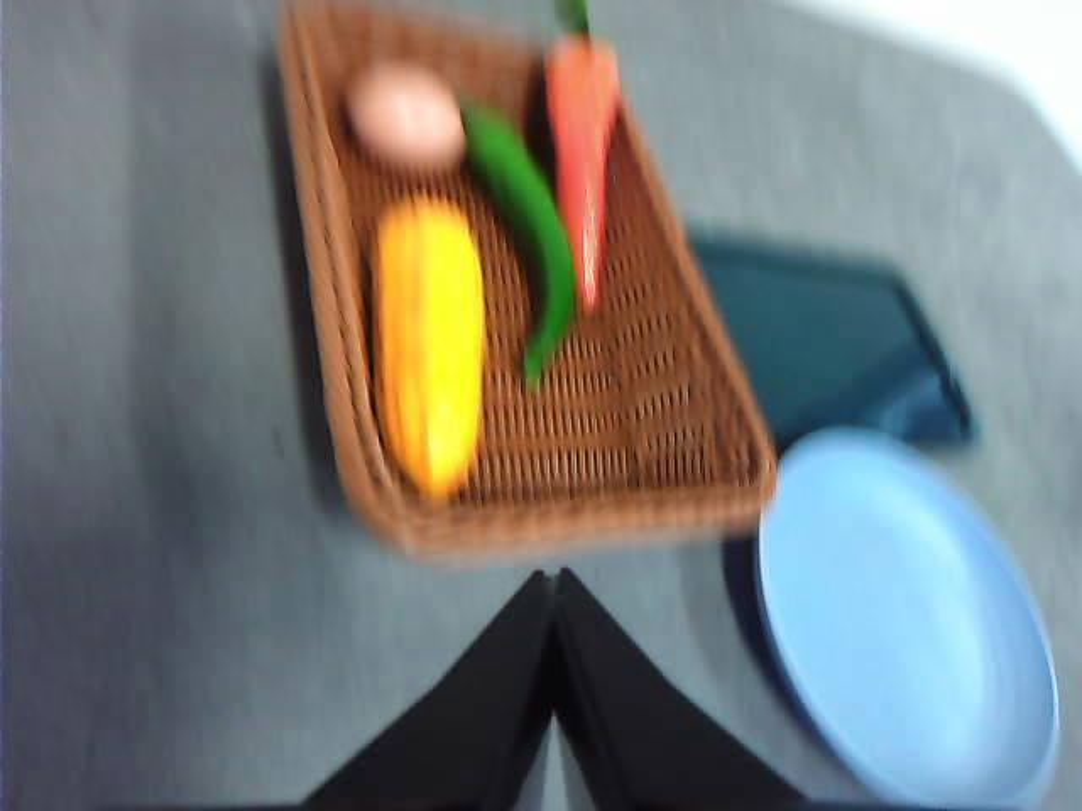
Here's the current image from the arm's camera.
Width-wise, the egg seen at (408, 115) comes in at 5.6 cm.
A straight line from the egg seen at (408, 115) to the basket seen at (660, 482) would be 21.8 cm long.
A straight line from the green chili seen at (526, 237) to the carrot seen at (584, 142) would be 6.3 cm long.
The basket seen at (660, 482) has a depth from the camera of 36.3 cm.
